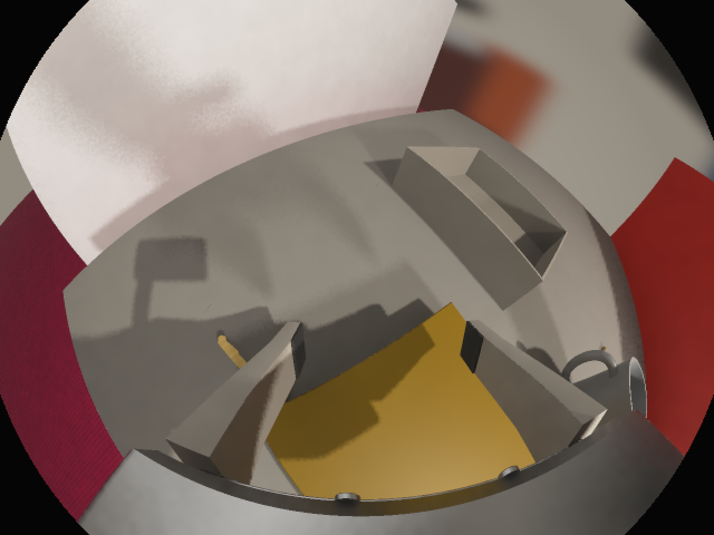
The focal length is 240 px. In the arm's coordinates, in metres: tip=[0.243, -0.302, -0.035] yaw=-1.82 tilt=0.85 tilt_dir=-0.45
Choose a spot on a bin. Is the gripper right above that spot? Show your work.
Bin: pixel (474, 225)
Spot straight below the gripper: (366, 359)
Offset right in the image ≈ 0.101 m
Offset up in the image ≈ 0.119 m
Image right, in the arm's axes = (cos(yaw), sin(yaw)) = (cos(-1.82), sin(-1.82)) = (-0.247, -0.969)
Image up, in the arm's axes = (-sin(yaw), cos(yaw)) = (0.969, -0.247)
Move = offset right * image right + offset up * image up = 0.101 * (-0.247, -0.969) + 0.119 * (0.969, -0.247) = (0.090, -0.127) m
New position = tip + move = (0.243, -0.302) + (0.090, -0.127) = (0.333, -0.429) m
Length of the move = sqrt(0.090^2 + (-0.127)^2) = 0.156 m
Lined up (within 0.02 m)? 0.156 >= 0.02, so no
